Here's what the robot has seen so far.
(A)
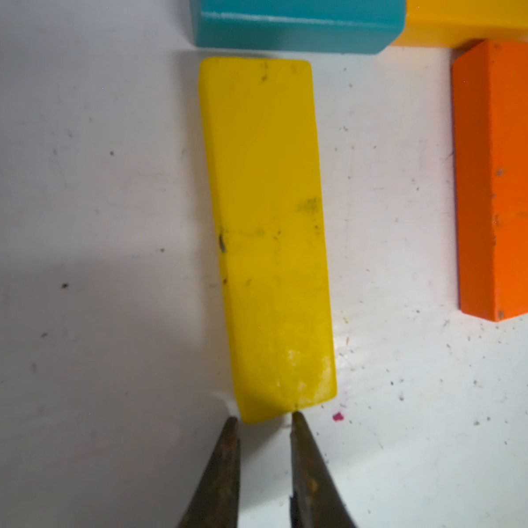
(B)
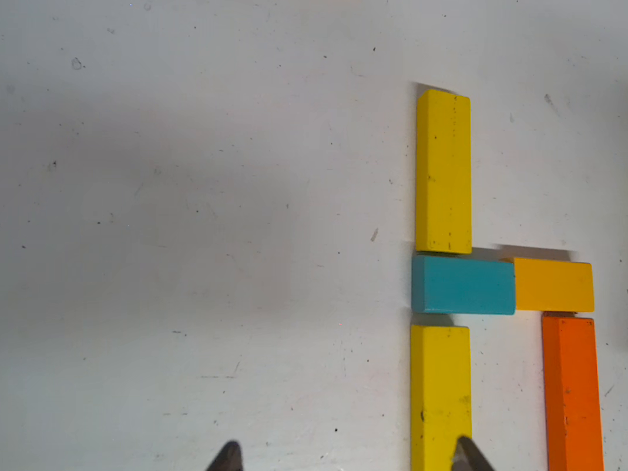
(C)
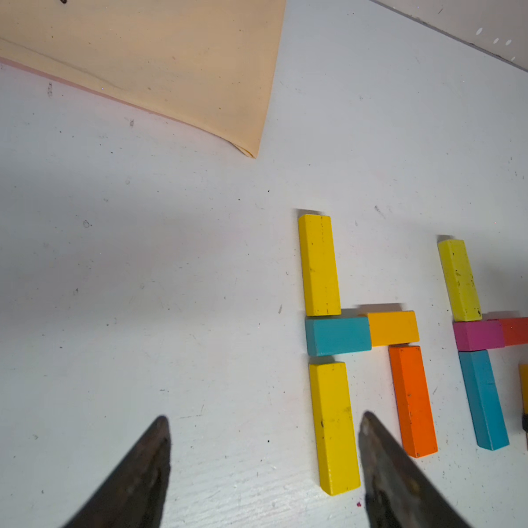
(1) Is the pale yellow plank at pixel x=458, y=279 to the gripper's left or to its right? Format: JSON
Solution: {"value": "right"}
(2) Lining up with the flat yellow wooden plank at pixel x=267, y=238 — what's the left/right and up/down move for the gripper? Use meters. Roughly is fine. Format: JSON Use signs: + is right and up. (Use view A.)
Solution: {"right_m": 0.00, "up_m": 0.06}
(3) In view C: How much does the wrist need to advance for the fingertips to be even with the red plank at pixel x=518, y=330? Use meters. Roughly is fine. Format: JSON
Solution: {"value_m": 0.22}
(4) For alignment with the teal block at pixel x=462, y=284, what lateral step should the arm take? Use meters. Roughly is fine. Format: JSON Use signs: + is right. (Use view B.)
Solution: {"right_m": 0.07}
